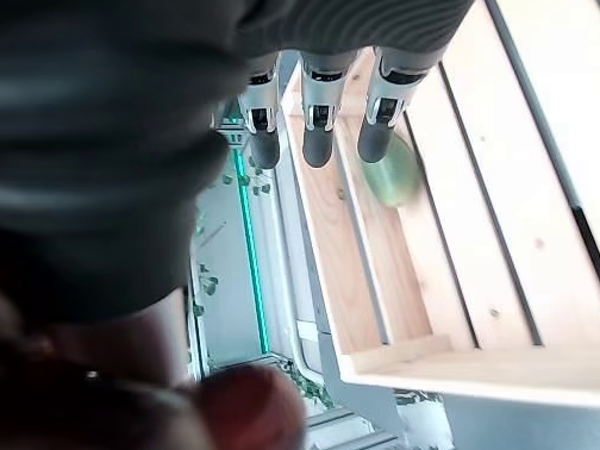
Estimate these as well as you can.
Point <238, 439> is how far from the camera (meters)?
~0.070 meters

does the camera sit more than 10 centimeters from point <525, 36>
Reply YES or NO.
YES

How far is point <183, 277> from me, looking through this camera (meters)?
~0.082 meters

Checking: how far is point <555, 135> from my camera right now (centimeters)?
~32.2 centimeters

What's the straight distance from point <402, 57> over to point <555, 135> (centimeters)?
~26.1 centimeters

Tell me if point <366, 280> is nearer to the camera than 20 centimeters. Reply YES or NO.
NO

